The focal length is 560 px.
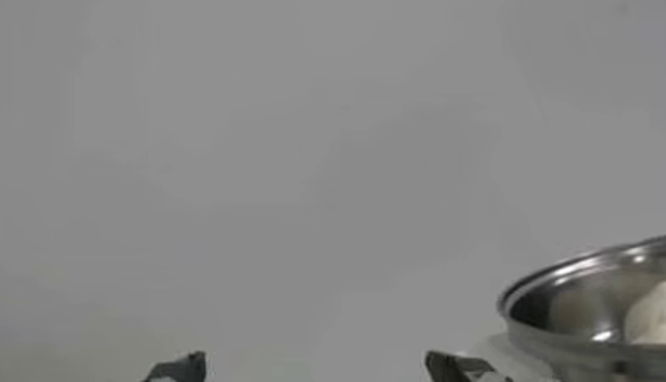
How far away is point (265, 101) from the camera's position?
0.67 meters

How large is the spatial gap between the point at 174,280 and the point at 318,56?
12.57 inches

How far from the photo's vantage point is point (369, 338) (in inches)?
26.95

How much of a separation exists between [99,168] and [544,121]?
534 millimetres

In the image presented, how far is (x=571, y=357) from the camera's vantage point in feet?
1.00

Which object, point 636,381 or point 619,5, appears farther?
point 619,5

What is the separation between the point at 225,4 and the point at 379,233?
326 millimetres

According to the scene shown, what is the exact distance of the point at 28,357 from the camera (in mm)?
654

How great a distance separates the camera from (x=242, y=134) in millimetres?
665

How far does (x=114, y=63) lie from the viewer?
653 millimetres

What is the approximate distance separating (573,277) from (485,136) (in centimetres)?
25.3

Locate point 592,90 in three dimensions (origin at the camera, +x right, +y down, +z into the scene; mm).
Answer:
(304, -117, 692)

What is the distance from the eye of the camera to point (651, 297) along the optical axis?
429mm

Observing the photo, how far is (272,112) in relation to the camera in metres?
0.67

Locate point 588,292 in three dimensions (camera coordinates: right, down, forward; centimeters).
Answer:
(21.0, 8.5, 47.2)

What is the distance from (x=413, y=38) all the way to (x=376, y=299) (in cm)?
31.3

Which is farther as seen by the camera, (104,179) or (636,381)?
(104,179)

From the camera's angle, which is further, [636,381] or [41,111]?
[41,111]

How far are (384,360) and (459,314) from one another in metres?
0.11

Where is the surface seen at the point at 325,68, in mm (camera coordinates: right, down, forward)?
(-11, -142, 669)

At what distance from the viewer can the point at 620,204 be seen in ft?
2.29
